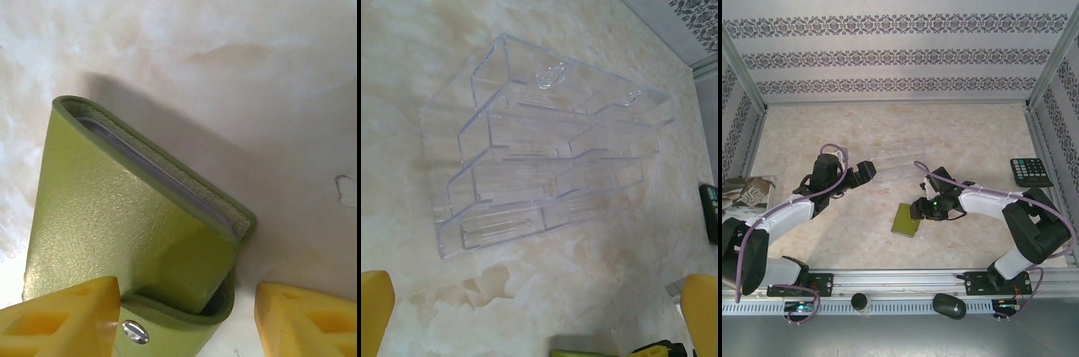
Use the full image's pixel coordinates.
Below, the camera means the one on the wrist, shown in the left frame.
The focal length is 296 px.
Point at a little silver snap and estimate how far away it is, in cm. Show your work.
Position in the image: (134, 332)
Edge pixels: (124, 321), (146, 343)
Size in the image = √((146 - 124)² + (343 - 321)²) = 31 px
Real size ≈ 1.1 cm
Depth = focal length · real size / size in the image = 296 · 1.1 / 31 = 10.5 cm
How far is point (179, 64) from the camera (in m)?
0.084
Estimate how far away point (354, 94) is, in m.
0.064
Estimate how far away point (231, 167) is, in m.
0.084
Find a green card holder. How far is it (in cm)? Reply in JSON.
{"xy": [136, 229], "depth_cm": 8.4}
